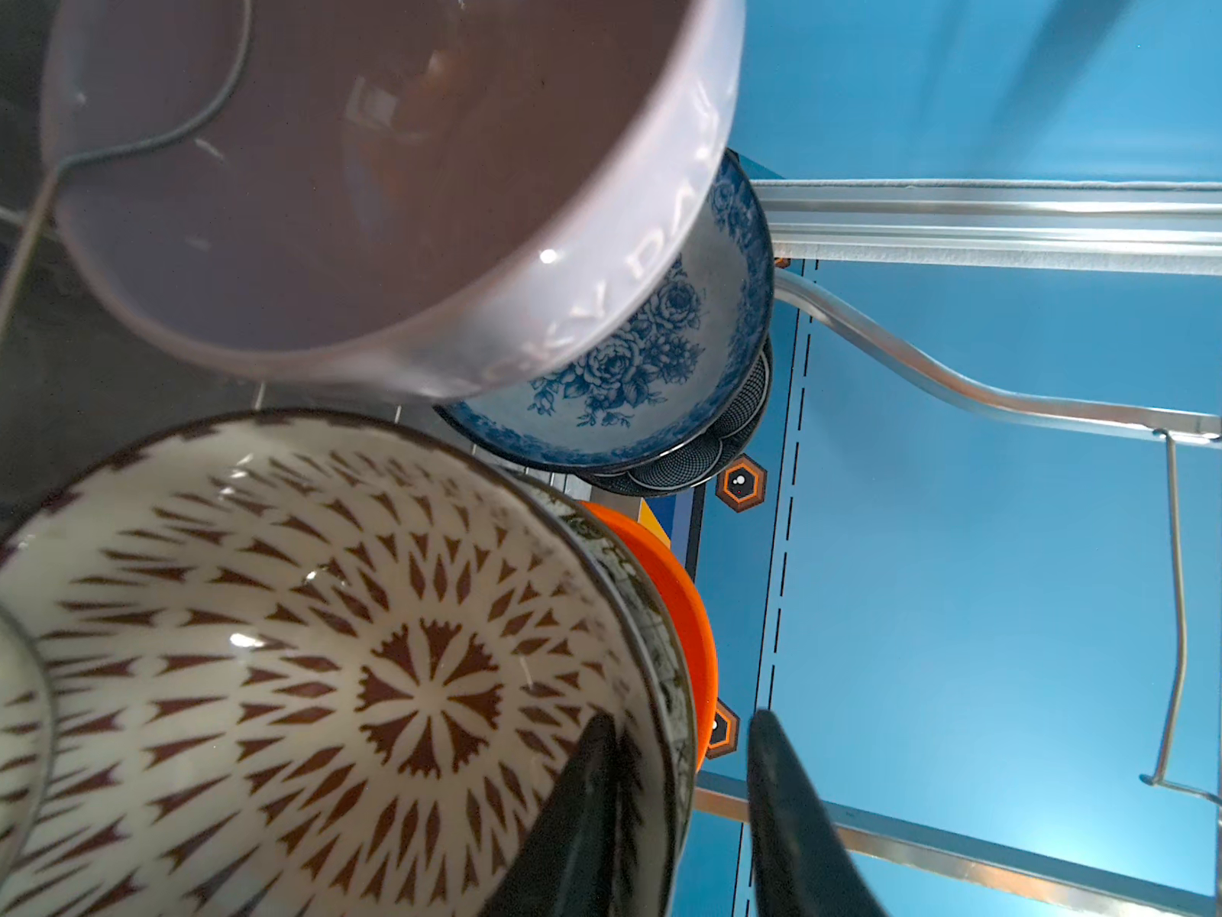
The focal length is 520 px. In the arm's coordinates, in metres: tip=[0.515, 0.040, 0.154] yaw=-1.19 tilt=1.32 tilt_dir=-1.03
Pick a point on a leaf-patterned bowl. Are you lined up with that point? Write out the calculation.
Leaf-patterned bowl: pixel (337, 644)
Going straight down, the gripper lands at: (322, 656)
Gap right in the image ≈ 0.004 m
Gap up in the image ≈ 0.001 m
Image right, in the arm's axes = (cos(yaw), sin(yaw)) = (cos(-1.19), sin(-1.19)) = (0.372, -0.928)
Image up, in the arm's axes = (-sin(yaw), cos(yaw)) = (0.928, 0.372)
Move = gap right × image right + gap up × image up = 0.004 × (0.372, -0.928) + 0.001 × (0.928, 0.372) = (0.002, -0.003) m
Target = tip + move = (0.515, 0.040) + (0.002, -0.003) = (0.517, 0.037) m
Length of the move = √(0.002² + (-0.003)²) = 0.004 m
Lined up (within 0.02 m)? 0.004 < 0.02, so yes
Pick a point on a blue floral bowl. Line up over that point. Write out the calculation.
Blue floral bowl: pixel (648, 390)
Going straight down, the gripper lands at: (322, 656)
Gap right in the image ≈ 0.110 m
Gap up in the image ≈ 0.037 m
Image right, in the arm's axes = (cos(yaw), sin(yaw)) = (cos(-1.19), sin(-1.19)) = (0.372, -0.928)
Image up, in the arm's axes = (-sin(yaw), cos(yaw)) = (0.928, 0.372)
Move = gap right × image right + gap up × image up = 0.110 × (0.372, -0.928) + 0.037 × (0.928, 0.372) = (0.075, -0.088) m
Target = tip + move = (0.515, 0.040) + (0.075, -0.088) = (0.590, -0.048) m
Length of the move = √(0.075² + (-0.088)²) = 0.116 m
Lined up before the move (within 0.02 m)? 0.116 ≥ 0.02, so no
